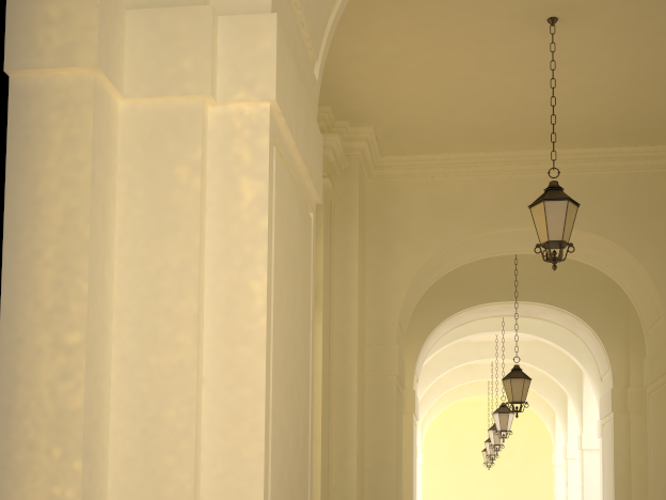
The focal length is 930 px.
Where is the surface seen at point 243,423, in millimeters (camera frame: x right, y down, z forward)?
(-413, 788, 4252)

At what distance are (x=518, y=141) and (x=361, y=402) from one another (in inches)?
158

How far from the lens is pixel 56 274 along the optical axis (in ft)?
13.6

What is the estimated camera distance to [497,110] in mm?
11985

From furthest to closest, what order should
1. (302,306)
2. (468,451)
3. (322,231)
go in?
(468,451) > (322,231) > (302,306)

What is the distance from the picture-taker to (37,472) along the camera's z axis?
391cm

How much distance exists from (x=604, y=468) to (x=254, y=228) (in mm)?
14576

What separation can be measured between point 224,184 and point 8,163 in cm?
96

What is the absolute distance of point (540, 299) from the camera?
17.3 meters

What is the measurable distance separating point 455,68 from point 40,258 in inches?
298

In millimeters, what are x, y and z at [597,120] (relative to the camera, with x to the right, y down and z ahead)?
(3298, -1579, 12198)

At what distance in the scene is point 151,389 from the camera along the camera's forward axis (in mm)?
4253

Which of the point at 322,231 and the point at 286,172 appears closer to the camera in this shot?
the point at 286,172

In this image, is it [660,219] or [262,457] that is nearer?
[262,457]

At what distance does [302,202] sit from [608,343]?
499 inches

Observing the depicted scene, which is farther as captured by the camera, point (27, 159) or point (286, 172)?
point (286, 172)

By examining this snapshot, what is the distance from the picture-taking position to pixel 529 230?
13.3 m

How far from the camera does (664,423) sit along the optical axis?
12.3 metres

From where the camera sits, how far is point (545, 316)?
18152 millimetres

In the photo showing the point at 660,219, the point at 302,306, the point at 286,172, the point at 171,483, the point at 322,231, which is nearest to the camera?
the point at 171,483

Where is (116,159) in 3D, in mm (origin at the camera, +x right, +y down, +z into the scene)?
(-1011, -408, 4575)

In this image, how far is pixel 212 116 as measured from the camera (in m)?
4.69

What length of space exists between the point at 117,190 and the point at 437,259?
924cm
